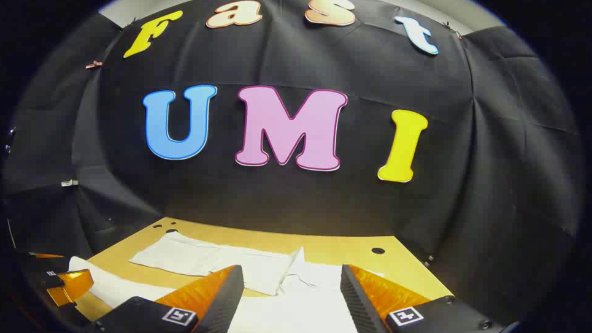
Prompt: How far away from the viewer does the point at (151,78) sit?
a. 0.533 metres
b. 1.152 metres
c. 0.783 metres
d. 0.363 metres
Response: a

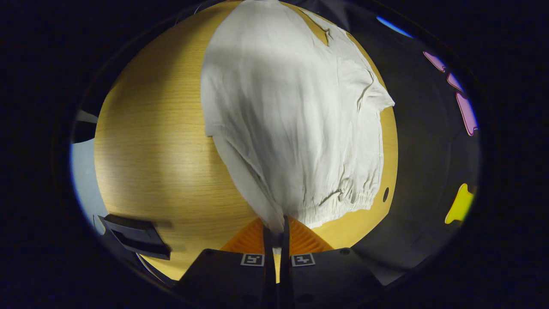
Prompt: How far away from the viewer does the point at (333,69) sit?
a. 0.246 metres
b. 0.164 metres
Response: b

